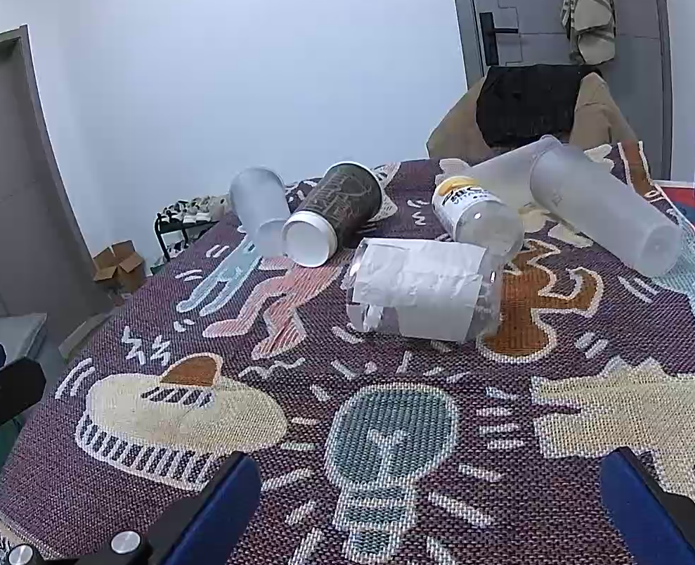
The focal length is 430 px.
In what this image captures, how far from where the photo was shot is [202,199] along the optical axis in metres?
2.124

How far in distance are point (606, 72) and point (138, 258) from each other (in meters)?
2.746

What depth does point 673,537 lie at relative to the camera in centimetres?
5.6

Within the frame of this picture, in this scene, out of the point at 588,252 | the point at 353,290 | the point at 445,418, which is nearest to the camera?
the point at 445,418

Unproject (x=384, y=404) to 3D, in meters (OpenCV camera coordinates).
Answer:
(0.023, 0.078, 0.270)

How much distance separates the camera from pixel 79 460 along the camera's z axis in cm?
28.7

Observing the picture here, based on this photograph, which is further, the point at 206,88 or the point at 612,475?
the point at 206,88

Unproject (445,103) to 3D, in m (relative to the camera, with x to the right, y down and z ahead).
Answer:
(0.391, -0.774, 1.713)

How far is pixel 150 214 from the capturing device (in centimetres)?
243.5

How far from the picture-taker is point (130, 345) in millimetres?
421

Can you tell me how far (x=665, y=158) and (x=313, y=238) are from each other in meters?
1.808

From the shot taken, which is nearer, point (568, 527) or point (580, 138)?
point (568, 527)

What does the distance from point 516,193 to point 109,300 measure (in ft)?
9.432

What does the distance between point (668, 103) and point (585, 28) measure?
1.709 ft

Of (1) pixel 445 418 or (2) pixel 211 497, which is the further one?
(1) pixel 445 418

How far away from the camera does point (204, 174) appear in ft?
7.213

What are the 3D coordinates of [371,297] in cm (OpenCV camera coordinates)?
(1.6, 1.0, 29.3)

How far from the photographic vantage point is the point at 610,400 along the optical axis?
21.4 centimetres

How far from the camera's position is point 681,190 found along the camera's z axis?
491 millimetres

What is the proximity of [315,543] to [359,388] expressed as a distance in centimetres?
11.6

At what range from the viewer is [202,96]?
6.495 feet

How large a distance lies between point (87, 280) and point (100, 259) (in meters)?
0.168

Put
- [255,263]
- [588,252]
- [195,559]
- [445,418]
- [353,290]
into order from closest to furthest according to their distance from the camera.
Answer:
1. [195,559]
2. [445,418]
3. [353,290]
4. [588,252]
5. [255,263]
